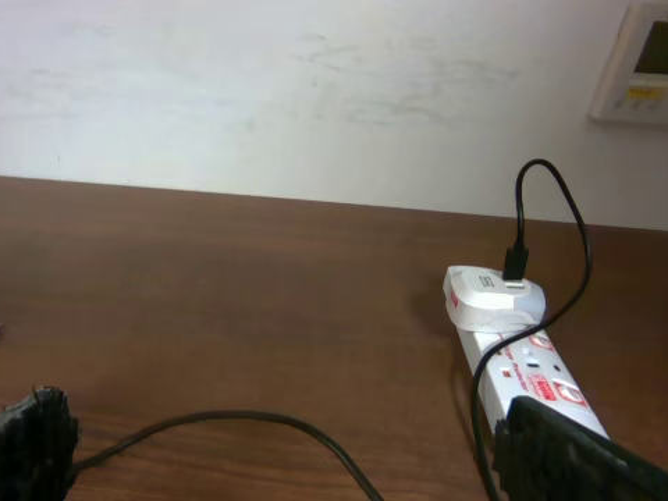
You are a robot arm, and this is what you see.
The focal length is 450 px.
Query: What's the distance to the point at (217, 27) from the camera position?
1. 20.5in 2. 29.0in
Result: 1
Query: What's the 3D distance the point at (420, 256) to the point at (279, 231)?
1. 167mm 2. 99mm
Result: 1
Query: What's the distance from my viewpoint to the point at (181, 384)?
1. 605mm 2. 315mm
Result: 2
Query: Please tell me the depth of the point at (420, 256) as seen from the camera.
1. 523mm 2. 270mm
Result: 1
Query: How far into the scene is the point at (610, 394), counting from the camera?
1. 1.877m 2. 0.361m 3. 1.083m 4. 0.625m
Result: 2
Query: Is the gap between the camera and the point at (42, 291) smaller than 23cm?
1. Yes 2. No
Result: 2
